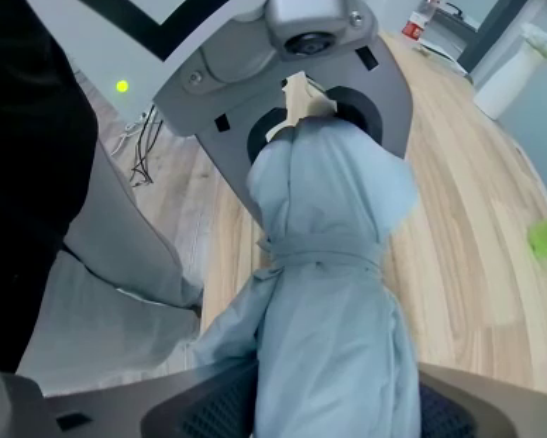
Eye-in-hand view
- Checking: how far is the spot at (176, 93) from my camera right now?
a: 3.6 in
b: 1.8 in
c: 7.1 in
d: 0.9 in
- a: 3.6 in
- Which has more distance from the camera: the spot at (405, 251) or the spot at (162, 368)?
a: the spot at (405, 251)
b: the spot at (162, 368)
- b: the spot at (162, 368)
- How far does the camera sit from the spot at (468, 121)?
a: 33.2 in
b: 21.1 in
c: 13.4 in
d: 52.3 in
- c: 13.4 in
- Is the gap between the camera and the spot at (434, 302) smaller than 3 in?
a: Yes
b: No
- b: No
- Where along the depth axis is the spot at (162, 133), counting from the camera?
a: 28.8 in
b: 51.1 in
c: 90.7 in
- b: 51.1 in
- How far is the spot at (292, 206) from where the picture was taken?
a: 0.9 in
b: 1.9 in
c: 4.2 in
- c: 4.2 in
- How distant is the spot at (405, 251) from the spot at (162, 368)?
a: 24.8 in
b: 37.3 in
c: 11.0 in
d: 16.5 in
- b: 37.3 in
